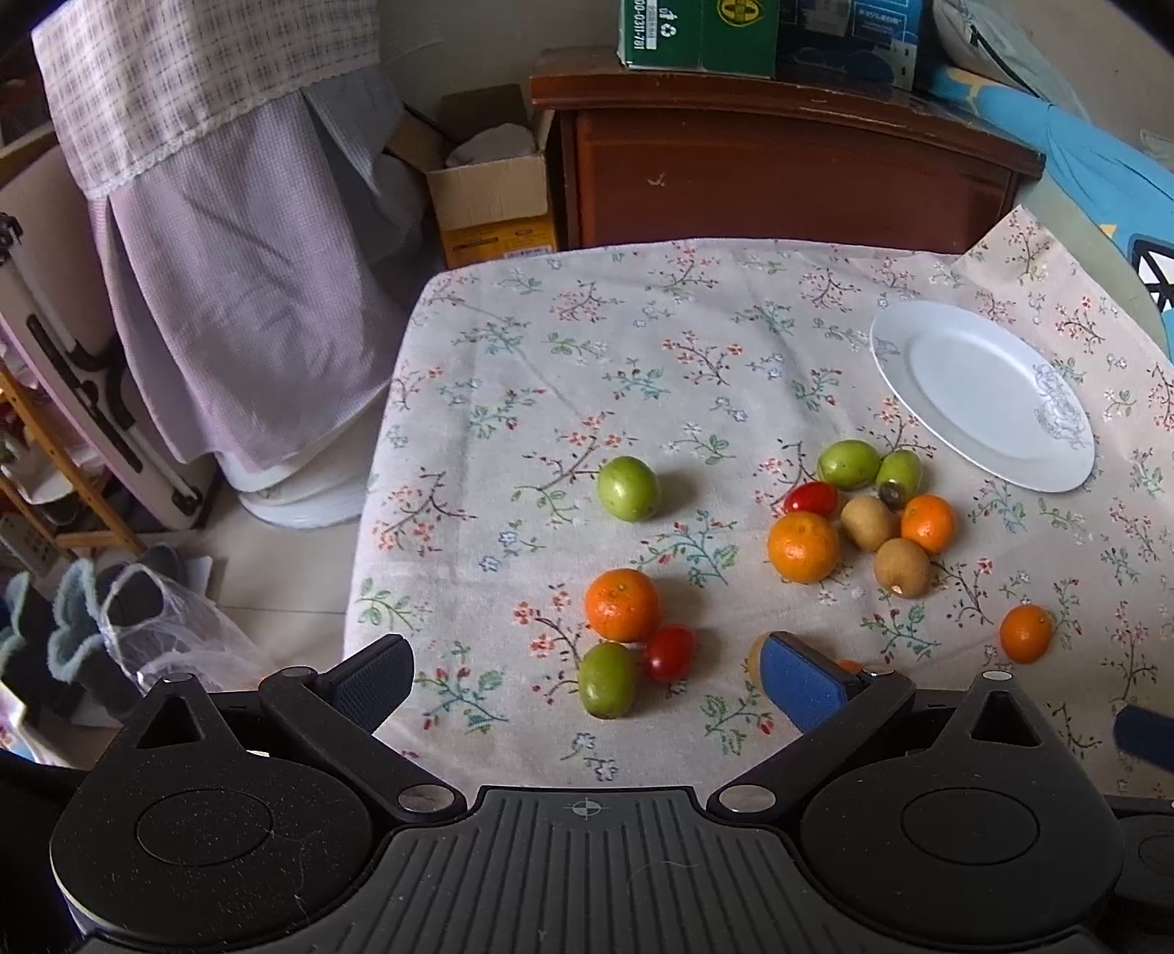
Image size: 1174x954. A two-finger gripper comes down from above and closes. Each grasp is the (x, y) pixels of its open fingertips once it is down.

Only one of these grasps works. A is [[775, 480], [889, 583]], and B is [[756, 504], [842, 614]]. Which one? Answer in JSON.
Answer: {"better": "B", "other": "slips"}

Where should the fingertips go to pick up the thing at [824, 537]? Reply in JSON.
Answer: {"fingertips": [[745, 530], [849, 583]]}

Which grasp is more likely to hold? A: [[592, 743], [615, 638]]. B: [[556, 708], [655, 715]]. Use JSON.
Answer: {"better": "B", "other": "blocked"}

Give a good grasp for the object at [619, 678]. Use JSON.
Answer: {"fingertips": [[564, 692], [653, 685]]}

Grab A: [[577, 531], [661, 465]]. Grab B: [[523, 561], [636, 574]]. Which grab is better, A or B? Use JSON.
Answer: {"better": "A", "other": "misses"}

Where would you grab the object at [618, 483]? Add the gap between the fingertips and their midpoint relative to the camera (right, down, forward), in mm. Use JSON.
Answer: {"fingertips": [[575, 500], [680, 503]], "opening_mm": 52, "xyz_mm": [19, -3, 273]}

